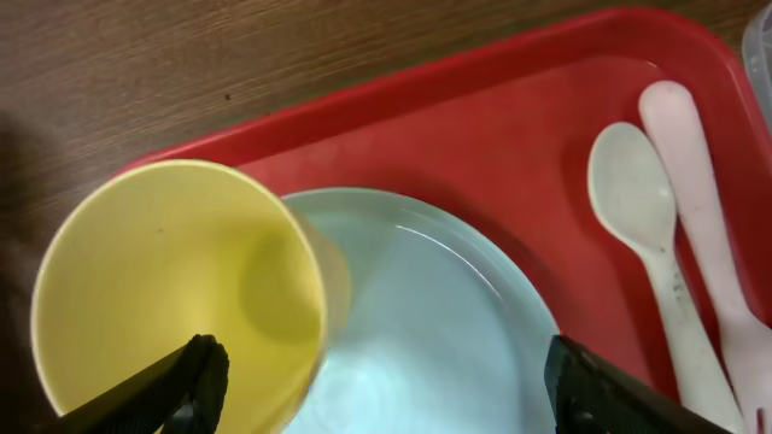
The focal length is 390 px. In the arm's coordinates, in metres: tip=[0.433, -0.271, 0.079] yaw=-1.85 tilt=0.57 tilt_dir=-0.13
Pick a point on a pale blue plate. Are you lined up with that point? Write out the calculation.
Pale blue plate: pixel (422, 326)
Going straight down, the gripper lands at: (400, 312)
Error right in the image: about 0.009 m
Error up in the image: about -0.006 m
Image right, in the arm's axes = (cos(yaw), sin(yaw)) = (cos(-1.85), sin(-1.85)) = (-0.276, -0.961)
Image up, in the arm's axes = (-sin(yaw), cos(yaw)) = (0.961, -0.276)
Move = error right * image right + error up * image up = 0.009 * (-0.276, -0.961) + (-0.006) * (0.961, -0.276) = (-0.008, -0.007) m
New position = tip + move = (0.433, -0.271) + (-0.008, -0.007) = (0.425, -0.278) m
Length of the move = sqrt((-0.008)^2 + (-0.007)^2) = 0.011 m
Lined up (within 0.02 m)? 0.011 < 0.02, so yes
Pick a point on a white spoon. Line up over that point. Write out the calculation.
White spoon: pixel (639, 229)
Going straight down, the gripper lands at: (400, 312)
Error right in the image: about 0.098 m
Error up in the image: about 0.036 m
Image right, in the arm's axes = (cos(yaw), sin(yaw)) = (cos(-1.85), sin(-1.85)) = (-0.276, -0.961)
Image up, in the arm's axes = (-sin(yaw), cos(yaw)) = (0.961, -0.276)
Move = error right * image right + error up * image up = 0.098 * (-0.276, -0.961) + 0.036 * (0.961, -0.276) = (0.008, -0.104) m
New position = tip + move = (0.433, -0.271) + (0.008, -0.104) = (0.441, -0.375) m
Length of the move = sqrt(0.008^2 + (-0.104)^2) = 0.104 m
Lined up already (within 0.02 m)? 0.104 >= 0.02, so no
